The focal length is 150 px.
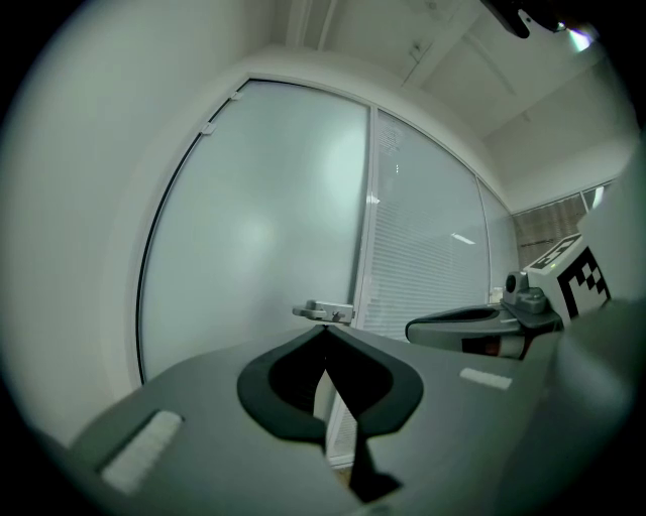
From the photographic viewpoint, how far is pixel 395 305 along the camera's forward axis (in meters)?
0.61

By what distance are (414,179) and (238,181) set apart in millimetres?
883

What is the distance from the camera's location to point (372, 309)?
1.918ft

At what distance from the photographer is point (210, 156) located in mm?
511

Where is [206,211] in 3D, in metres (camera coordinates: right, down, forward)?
(-0.451, -0.175, 0.488)

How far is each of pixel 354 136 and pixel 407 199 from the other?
0.44m

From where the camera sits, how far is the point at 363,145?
2.273 feet

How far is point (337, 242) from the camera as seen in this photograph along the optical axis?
592 millimetres

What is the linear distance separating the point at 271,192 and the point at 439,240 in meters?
0.87

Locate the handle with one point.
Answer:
[322, 313]

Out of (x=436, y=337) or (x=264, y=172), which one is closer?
(x=436, y=337)

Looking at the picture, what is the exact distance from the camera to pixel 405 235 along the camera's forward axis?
26.01 inches

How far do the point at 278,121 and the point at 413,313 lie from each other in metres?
1.16

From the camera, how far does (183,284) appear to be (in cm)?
43.4

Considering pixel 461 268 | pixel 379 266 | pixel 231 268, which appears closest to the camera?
pixel 231 268

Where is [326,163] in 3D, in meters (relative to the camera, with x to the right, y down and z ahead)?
(0.012, -0.423, 0.629)

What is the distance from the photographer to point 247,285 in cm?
49.8

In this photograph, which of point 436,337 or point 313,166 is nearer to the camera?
point 436,337
